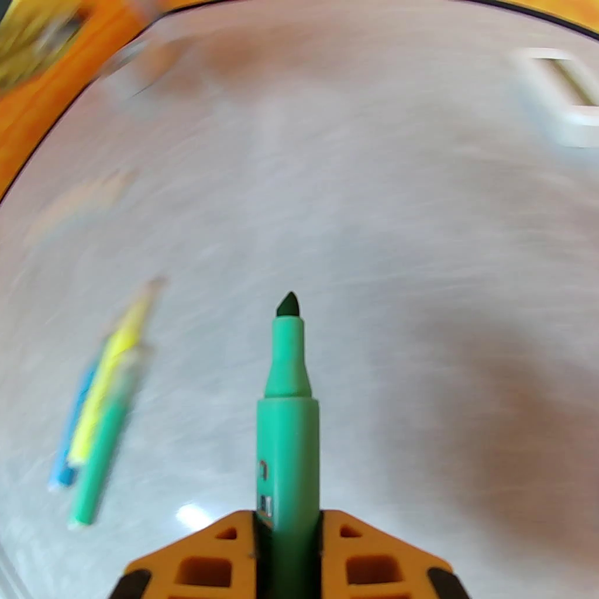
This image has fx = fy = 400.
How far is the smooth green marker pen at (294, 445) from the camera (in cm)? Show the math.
Physical span ≈ 1.3 cm
Opposite edges: (257, 445), (319, 445)
Span in pixels = 319 - 257 = 62 px
Depth = focal length × physical span / span in pixels = 400 × 1.3 / 62 = 8.4 cm
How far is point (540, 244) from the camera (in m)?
0.17
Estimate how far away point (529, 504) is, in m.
0.13
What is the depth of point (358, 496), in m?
0.17
